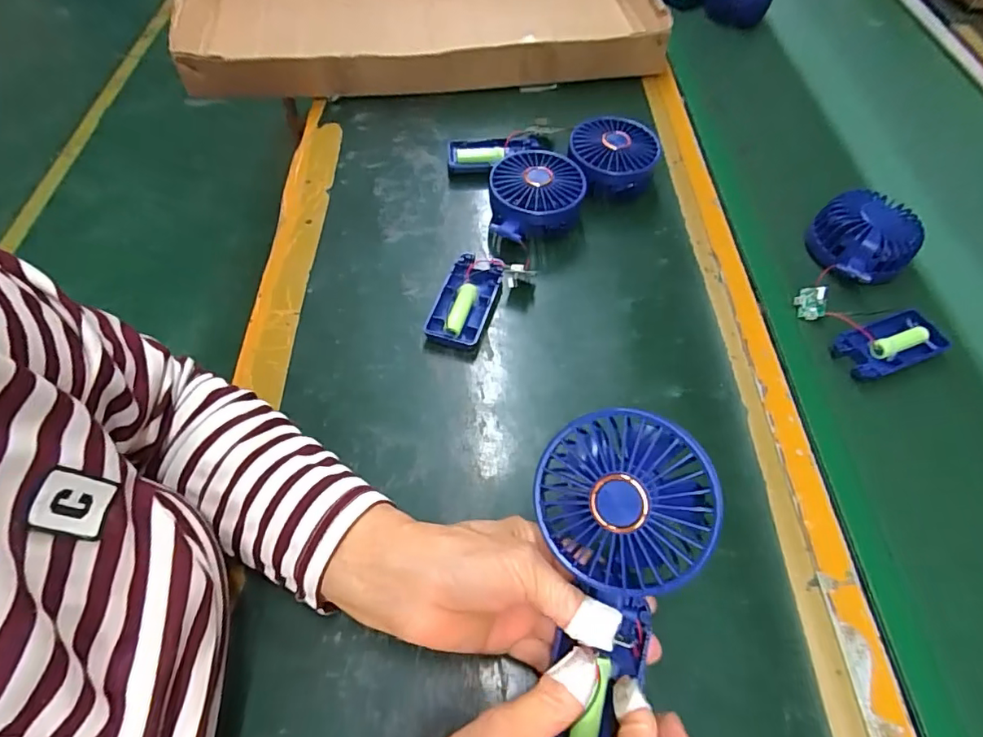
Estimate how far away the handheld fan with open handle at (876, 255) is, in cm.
45.3
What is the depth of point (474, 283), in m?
0.434
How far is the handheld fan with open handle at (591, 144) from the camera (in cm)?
52.3
